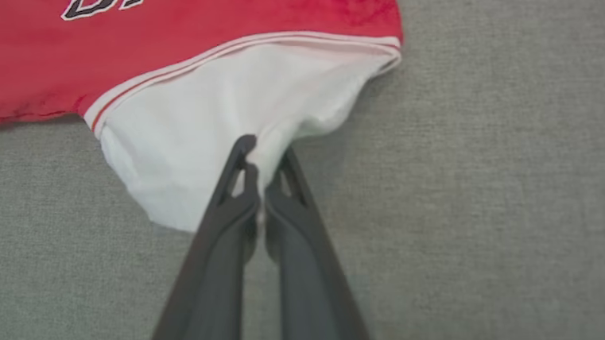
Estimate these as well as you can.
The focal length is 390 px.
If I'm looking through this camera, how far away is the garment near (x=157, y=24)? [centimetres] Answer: 22.1 centimetres.
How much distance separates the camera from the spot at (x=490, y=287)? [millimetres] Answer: 173 millimetres.
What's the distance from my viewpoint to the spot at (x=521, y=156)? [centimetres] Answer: 17.9 centimetres.
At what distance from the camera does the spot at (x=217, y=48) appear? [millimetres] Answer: 198 millimetres.
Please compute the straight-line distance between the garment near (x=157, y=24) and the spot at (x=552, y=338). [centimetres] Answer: 24.7 centimetres.
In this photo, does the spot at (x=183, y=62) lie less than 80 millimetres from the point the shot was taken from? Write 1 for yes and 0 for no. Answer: 0
